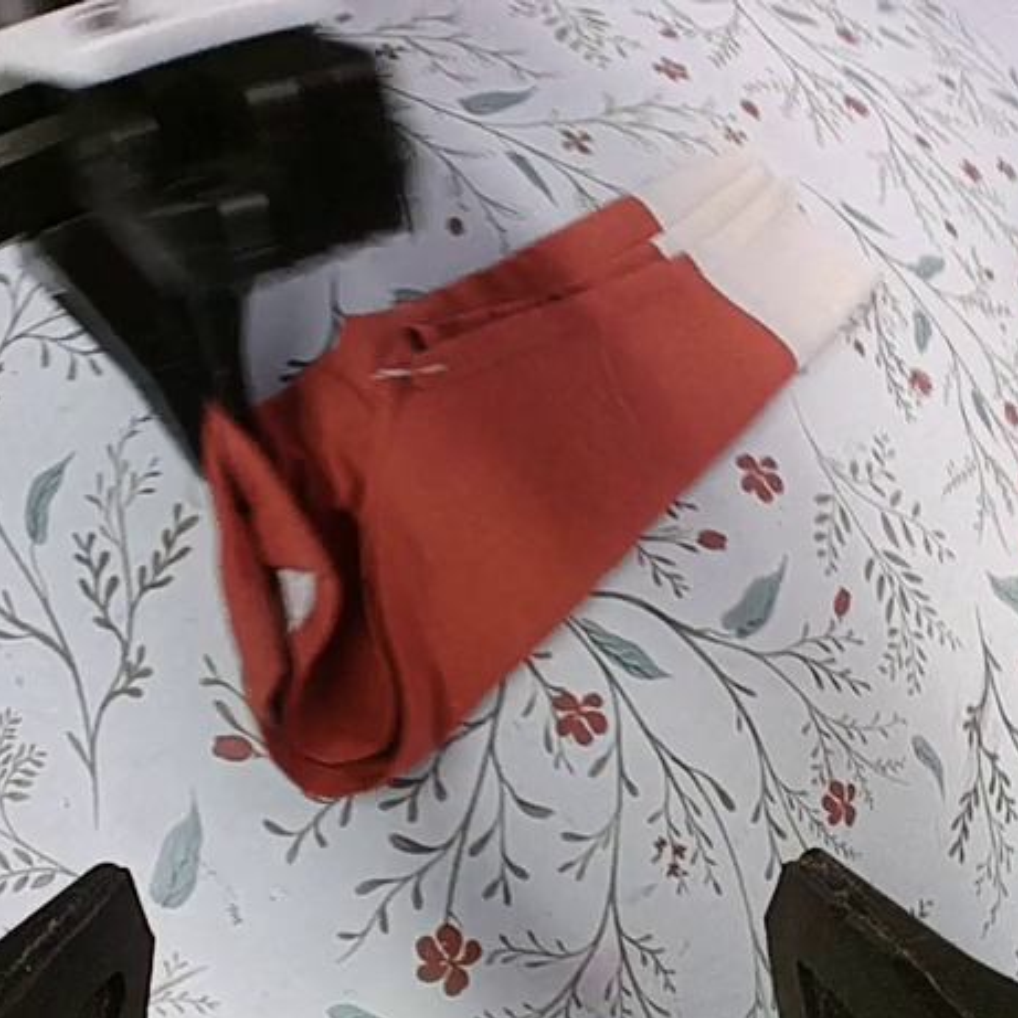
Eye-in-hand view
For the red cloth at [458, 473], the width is 9.6 cm.
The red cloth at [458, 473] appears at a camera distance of 19.4 cm.
